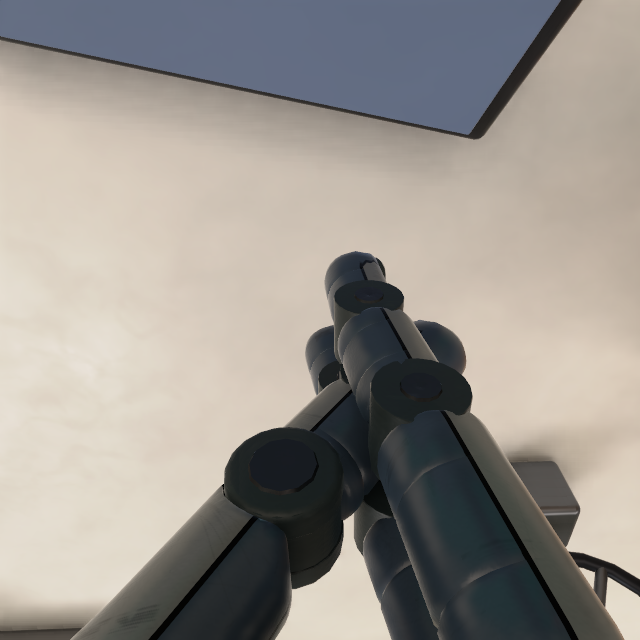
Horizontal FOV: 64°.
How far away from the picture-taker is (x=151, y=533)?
0.452m

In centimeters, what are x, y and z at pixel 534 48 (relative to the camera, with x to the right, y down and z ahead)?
(8.2, -10.4, 19.7)

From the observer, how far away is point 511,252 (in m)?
0.314

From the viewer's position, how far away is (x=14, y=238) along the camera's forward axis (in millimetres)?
301

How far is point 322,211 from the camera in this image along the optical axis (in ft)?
0.974

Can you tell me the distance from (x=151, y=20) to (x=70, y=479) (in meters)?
0.351

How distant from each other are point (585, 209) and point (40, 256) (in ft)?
1.061

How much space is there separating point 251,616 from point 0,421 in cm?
39.2

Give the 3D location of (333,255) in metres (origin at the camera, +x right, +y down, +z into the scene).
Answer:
(0.008, -0.039, 0.312)

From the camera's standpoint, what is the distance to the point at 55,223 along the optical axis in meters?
0.297

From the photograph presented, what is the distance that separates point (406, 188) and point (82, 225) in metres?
0.188

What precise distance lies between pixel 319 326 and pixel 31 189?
18.5 cm

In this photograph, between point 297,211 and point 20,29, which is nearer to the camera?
point 20,29

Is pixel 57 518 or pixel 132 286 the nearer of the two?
pixel 132 286

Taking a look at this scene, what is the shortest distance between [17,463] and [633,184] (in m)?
0.468

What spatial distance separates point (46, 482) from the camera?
41.3 cm

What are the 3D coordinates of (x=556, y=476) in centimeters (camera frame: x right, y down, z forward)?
(18.2, 12.1, 39.7)

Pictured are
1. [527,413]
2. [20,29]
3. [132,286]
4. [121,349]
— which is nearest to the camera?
[20,29]

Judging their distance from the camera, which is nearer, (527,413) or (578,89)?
(578,89)

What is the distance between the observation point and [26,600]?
0.503 metres

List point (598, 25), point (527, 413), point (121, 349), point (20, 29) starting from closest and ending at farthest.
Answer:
point (20, 29) → point (598, 25) → point (121, 349) → point (527, 413)

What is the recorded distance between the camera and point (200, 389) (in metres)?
0.366

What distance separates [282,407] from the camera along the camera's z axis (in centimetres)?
37.7
